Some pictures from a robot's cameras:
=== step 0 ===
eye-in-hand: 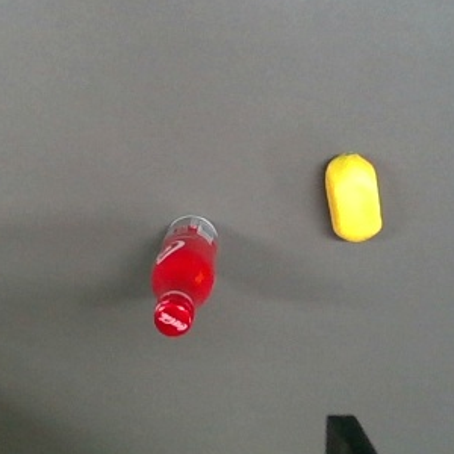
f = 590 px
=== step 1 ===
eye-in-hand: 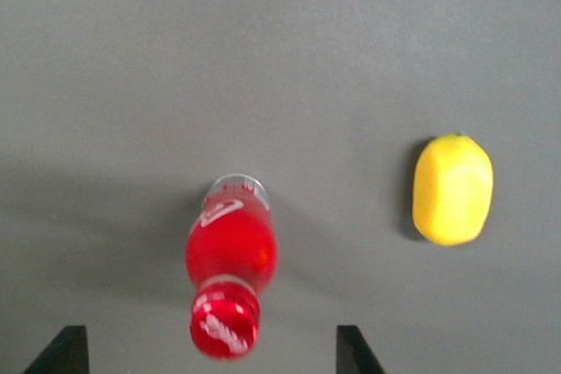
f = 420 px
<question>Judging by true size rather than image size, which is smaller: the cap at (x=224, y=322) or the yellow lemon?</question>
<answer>the cap</answer>
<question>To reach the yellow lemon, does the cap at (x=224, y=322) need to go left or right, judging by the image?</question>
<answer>right</answer>
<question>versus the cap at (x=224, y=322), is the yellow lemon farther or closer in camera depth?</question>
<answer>farther</answer>
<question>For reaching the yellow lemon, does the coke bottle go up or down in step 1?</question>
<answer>up</answer>
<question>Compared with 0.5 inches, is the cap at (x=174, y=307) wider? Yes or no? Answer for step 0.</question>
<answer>yes</answer>
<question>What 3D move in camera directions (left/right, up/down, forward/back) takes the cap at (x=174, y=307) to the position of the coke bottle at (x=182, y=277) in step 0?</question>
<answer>right 0.2 inches, up 0.7 inches and forward 1.7 inches</answer>
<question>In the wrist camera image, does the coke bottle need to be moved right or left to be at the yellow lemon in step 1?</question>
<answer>right</answer>
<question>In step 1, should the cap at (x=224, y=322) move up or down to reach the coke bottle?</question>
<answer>up</answer>
